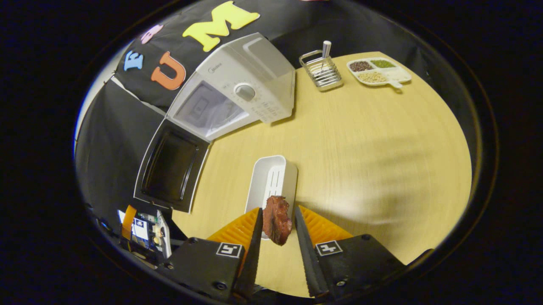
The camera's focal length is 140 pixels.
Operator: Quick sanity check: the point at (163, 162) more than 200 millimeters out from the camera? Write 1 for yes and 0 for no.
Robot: 1
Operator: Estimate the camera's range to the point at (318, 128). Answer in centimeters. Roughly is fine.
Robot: 27 centimeters.
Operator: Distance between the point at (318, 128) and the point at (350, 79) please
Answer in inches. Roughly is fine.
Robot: 8 inches
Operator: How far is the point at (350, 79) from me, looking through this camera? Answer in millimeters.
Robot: Looks like 271 millimeters.
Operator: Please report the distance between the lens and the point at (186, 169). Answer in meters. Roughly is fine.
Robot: Roughly 0.42 meters.
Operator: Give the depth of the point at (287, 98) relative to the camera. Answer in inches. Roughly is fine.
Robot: Close to 11 inches.
